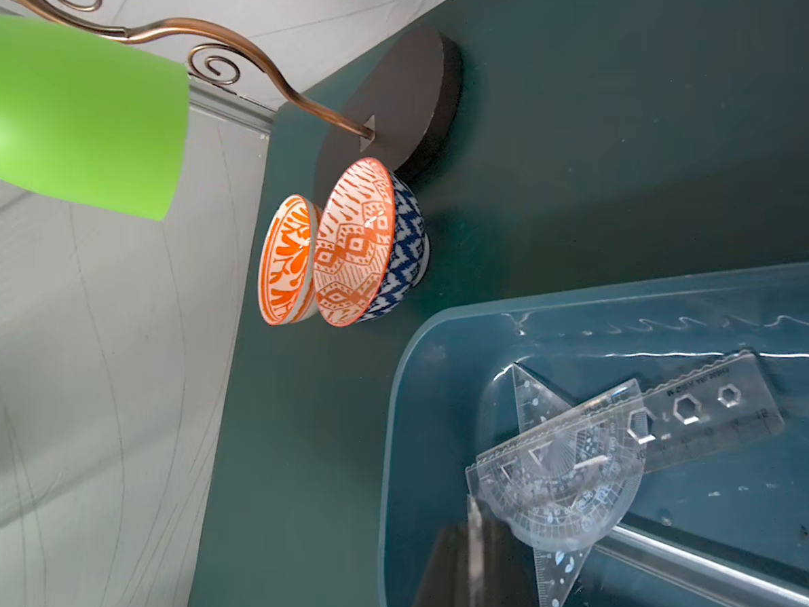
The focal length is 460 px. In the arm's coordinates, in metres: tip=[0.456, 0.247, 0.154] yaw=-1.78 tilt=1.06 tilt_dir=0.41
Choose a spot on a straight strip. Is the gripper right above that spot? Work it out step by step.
Straight strip: at (711, 413)
Spot straight below the gripper: (716, 518)
Offset right in the picture ≈ 0.006 m
Offset up in the picture ≈ 0.039 m
Picture right, in the arm's axes = (cos(yaw), sin(yaw)) = (cos(-1.78), sin(-1.78)) = (-0.208, -0.978)
Picture up, in the arm's axes = (-sin(yaw), cos(yaw)) = (0.978, -0.208)
Move = offset right × picture right + offset up × picture up = 0.006 × (-0.208, -0.978) + 0.039 × (0.978, -0.208) = (0.037, -0.014) m
Target = tip + move = (0.456, 0.247) + (0.037, -0.014) = (0.493, 0.233) m
Distance to move = √(0.037² + (-0.014)²) = 0.040 m
Lined up (within 0.02 m)? 0.040 ≥ 0.02, so no
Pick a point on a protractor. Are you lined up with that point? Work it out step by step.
Protractor: at (571, 483)
Spot straight below the gripper: (716, 518)
Offset right in the picture ≈ -0.062 m
Offset up in the picture ≈ 0.011 m
Picture right, in the arm's axes = (cos(yaw), sin(yaw)) = (cos(-1.78), sin(-1.78)) = (-0.208, -0.978)
Picture up, in the arm's axes = (-sin(yaw), cos(yaw)) = (0.978, -0.208)
Move = offset right × picture right + offset up × picture up = -0.062 × (-0.208, -0.978) + 0.011 × (0.978, -0.208) = (0.024, 0.058) m
Target = tip + move = (0.456, 0.247) + (0.024, 0.058) = (0.480, 0.305) m
Distance to move = √(0.024² + 0.058²) = 0.063 m
Lined up (within 0.02 m)? 0.063 ≥ 0.02, so no
